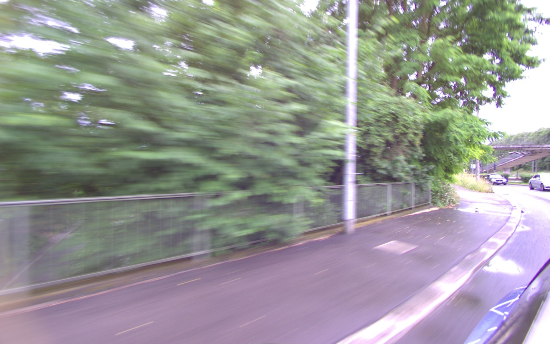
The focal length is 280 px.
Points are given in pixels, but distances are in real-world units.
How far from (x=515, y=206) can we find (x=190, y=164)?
14376 millimetres

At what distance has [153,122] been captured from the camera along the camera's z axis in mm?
3828

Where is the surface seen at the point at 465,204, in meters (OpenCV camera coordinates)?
(8.71, 1.53, 12.75)

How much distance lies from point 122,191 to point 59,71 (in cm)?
159

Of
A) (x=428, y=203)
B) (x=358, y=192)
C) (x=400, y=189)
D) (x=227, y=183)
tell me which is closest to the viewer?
(x=227, y=183)

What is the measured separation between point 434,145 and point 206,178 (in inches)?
358

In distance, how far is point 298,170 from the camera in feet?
17.0

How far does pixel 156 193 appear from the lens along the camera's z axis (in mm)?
3947

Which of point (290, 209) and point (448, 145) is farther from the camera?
point (448, 145)

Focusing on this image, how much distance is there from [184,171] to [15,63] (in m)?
2.17

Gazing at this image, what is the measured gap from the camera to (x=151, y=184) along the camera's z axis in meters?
3.95

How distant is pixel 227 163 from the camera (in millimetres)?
4601

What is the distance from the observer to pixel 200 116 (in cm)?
452

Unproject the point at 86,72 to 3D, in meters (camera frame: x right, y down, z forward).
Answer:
(-2.19, -1.09, 3.36)

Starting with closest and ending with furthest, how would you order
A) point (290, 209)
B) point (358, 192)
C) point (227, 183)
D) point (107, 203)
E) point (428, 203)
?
point (107, 203)
point (227, 183)
point (290, 209)
point (358, 192)
point (428, 203)

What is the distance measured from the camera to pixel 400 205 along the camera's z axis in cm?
953

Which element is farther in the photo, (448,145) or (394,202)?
(448,145)

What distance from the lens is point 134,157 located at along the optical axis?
3.48 meters

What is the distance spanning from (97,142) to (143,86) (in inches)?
39.5

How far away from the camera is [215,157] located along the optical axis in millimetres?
4684

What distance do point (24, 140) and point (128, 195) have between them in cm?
130

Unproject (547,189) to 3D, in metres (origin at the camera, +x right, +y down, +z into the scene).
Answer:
(22.44, 1.65, 23.10)

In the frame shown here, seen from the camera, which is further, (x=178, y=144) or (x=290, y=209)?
(x=290, y=209)
